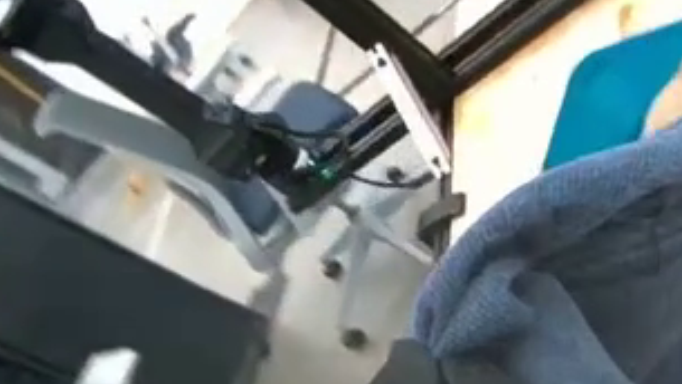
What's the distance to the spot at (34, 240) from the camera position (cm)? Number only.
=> 244.0
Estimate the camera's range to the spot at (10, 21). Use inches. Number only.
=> 30.6
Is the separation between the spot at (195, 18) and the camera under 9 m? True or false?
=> true
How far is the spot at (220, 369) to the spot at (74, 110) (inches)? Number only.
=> 45.0
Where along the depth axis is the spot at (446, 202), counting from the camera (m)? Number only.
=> 0.700
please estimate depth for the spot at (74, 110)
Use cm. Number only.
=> 204.3
